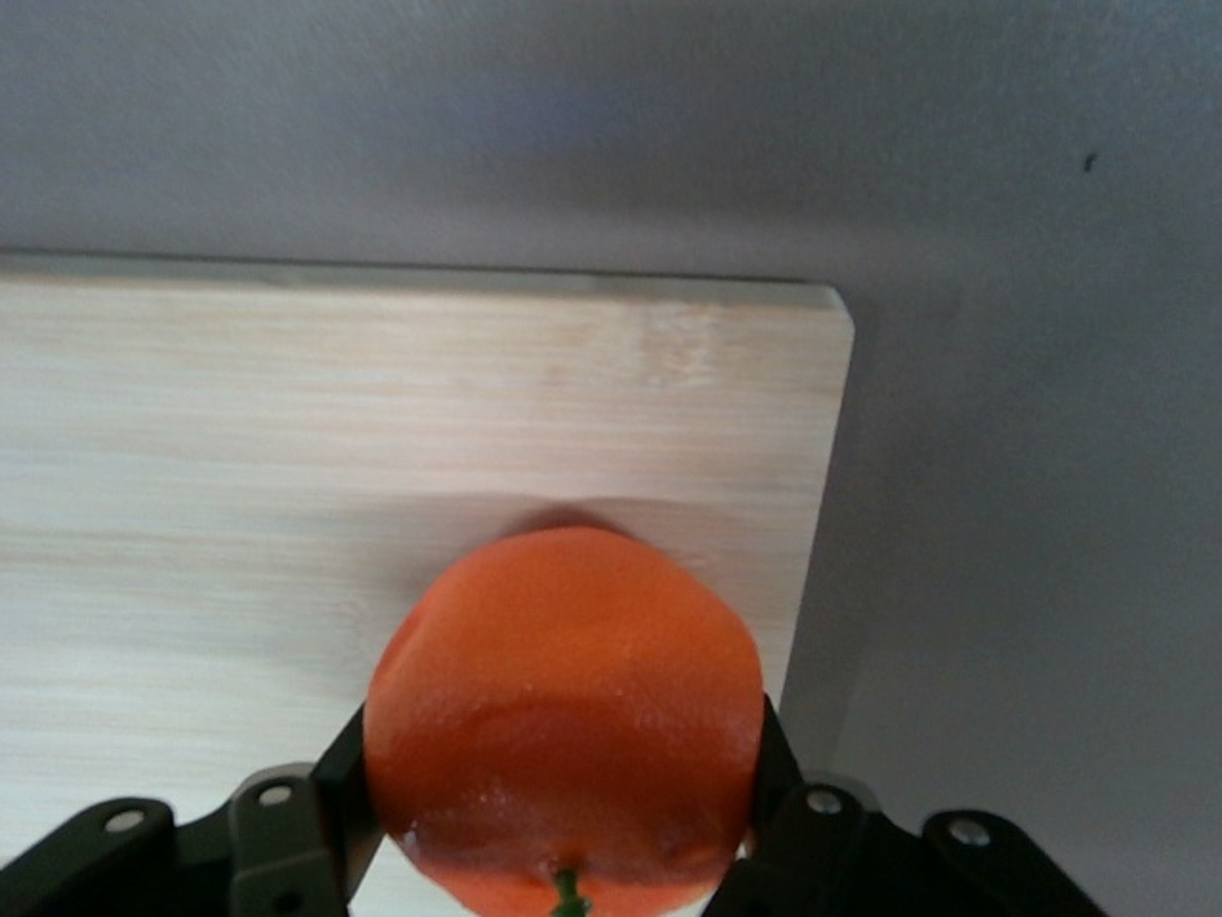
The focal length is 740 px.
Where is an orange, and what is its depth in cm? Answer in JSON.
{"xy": [566, 705], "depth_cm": 11.4}
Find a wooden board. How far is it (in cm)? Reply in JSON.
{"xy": [252, 457], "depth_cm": 14.9}
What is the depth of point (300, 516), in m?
0.157
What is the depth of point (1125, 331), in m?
0.146
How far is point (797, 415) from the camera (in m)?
0.141
